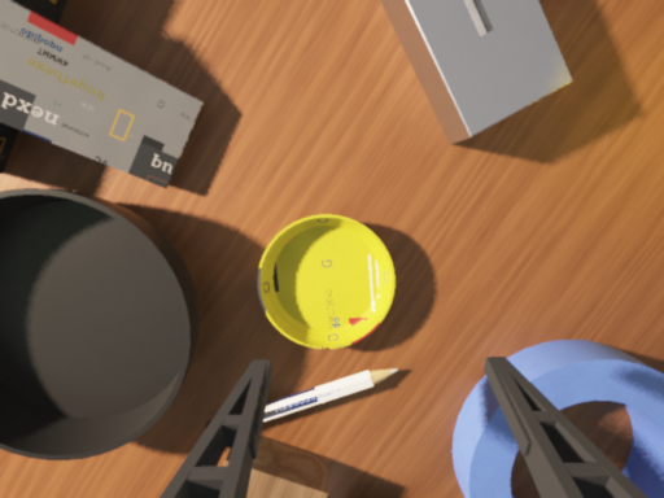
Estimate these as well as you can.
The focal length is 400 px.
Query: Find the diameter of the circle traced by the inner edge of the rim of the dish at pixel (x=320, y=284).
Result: 6.0cm.
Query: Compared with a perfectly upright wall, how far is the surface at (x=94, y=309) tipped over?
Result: 90°.
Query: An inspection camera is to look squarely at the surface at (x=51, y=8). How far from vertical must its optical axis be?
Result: 90°.
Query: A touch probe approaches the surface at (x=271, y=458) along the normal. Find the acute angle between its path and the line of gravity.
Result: 90°.
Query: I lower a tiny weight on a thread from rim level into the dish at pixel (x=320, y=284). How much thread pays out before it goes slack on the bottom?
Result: 1.0cm.
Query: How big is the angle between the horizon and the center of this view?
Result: 81°.
